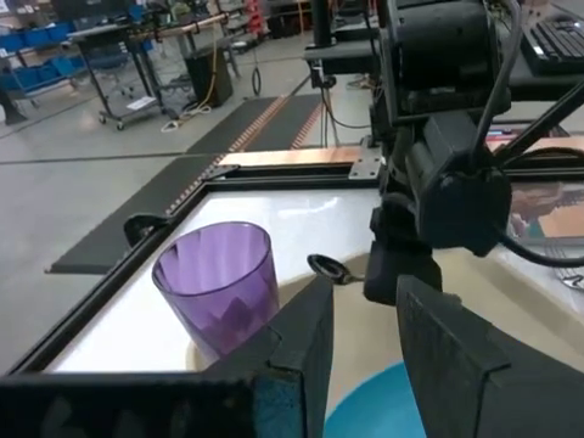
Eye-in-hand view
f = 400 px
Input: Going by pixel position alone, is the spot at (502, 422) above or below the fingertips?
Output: below
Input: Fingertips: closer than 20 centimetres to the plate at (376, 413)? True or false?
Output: false
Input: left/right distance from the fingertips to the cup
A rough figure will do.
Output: 12 centimetres to the left
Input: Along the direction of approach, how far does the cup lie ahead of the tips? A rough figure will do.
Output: roughly 23 centimetres
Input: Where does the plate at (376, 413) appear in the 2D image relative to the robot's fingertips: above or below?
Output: below
